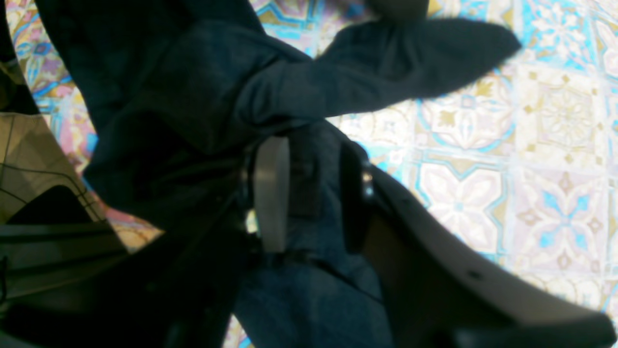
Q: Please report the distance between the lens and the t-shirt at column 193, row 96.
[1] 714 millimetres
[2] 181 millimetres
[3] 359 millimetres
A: [2] 181 millimetres
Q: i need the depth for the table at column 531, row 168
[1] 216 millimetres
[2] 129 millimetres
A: [1] 216 millimetres
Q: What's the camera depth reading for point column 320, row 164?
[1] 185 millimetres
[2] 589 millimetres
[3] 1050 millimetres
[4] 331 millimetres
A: [1] 185 millimetres
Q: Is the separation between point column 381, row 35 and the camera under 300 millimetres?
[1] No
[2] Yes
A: [2] Yes
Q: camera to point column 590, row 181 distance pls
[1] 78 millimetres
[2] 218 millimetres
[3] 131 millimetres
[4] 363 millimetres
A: [2] 218 millimetres
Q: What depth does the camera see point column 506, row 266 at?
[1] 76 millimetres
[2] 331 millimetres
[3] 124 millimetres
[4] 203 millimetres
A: [4] 203 millimetres
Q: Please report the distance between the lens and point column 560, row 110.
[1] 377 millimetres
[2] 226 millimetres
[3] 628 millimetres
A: [2] 226 millimetres
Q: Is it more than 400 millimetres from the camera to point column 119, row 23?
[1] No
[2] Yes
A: [1] No
